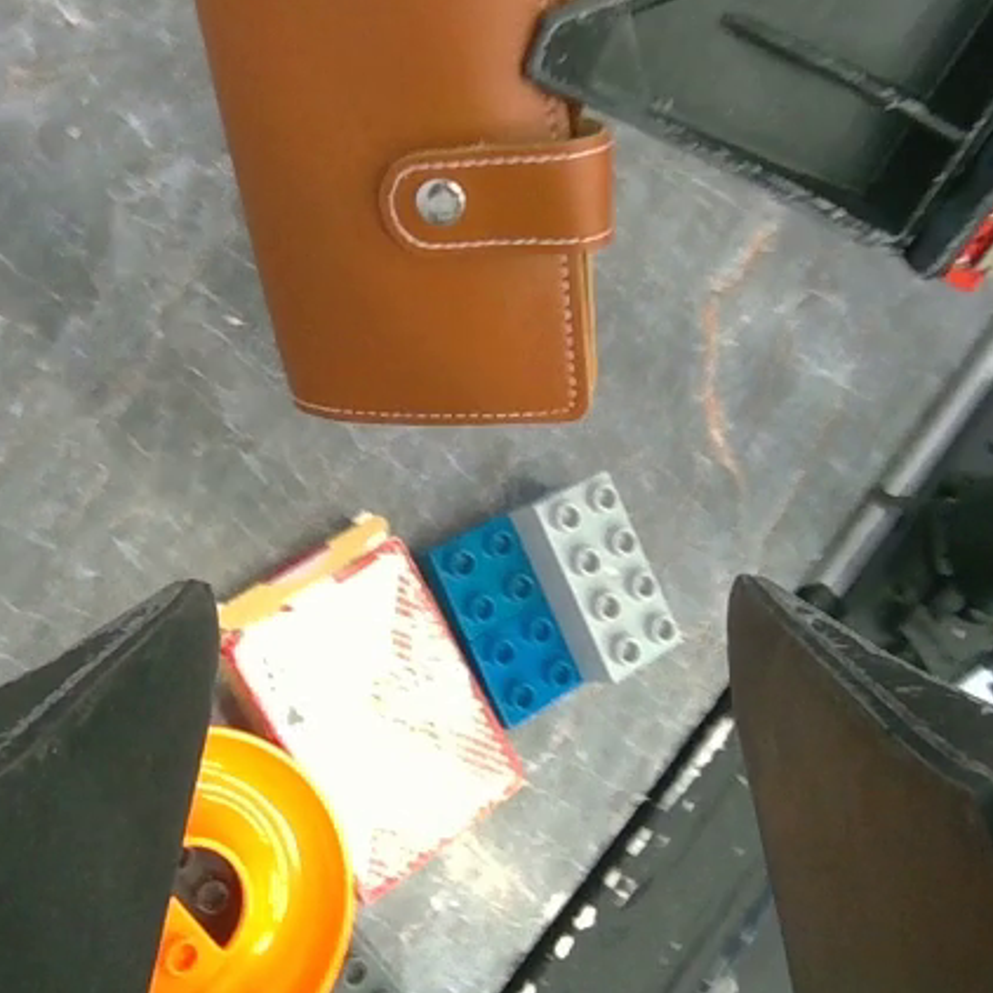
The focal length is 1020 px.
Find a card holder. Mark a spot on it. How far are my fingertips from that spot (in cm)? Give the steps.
Where the fingertips would meet: at (469, 601), depth ≈ 14.9 cm
Card holder: at (398, 165), depth ≈ 19.8 cm
Forward = object depth - fingertip depth = 19.8 - 14.9 = 4.9 cm
Right of the fingertips ≈ -1.4 cm
Down from the fingertips ≈ -7.8 cm
Straight-line distance = √(forward² + right² + down²) = √(4.9² + (-1.4)² + (-7.8)²) = 9.3 cm
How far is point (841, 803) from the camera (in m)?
0.102
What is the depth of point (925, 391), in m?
0.482
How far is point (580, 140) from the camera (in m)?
0.191
